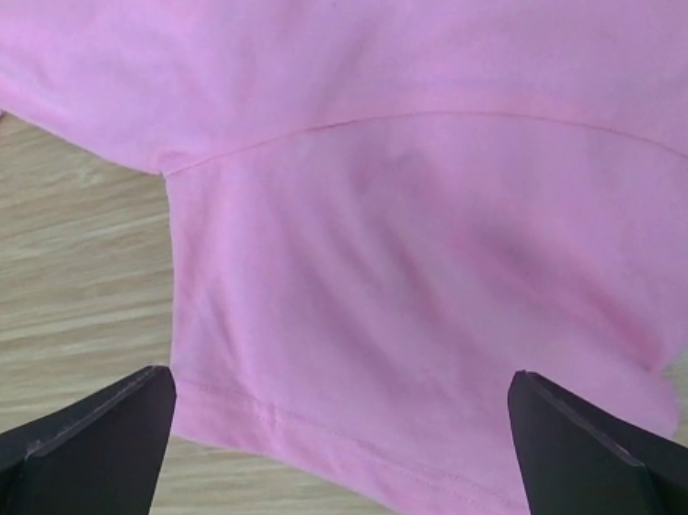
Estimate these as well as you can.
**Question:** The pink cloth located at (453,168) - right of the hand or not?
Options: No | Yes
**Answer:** Yes

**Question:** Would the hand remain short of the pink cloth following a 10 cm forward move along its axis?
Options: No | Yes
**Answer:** No

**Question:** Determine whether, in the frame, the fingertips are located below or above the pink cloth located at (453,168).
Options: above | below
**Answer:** below

